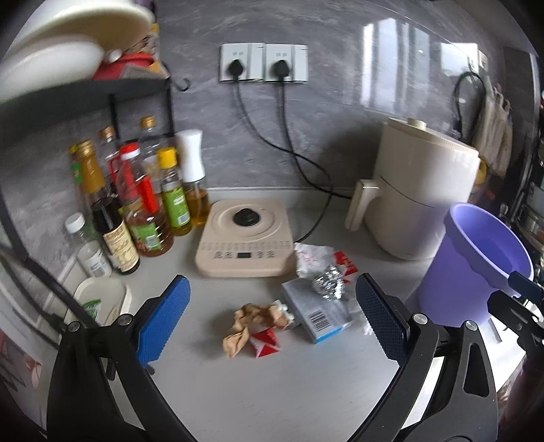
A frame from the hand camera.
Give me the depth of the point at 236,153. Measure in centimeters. About 45cm.
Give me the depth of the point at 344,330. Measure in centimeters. About 25cm.
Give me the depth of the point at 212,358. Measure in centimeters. About 22cm.
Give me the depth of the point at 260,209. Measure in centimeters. About 46cm.
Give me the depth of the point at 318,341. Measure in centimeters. About 23cm.
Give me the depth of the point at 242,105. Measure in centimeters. About 39cm.
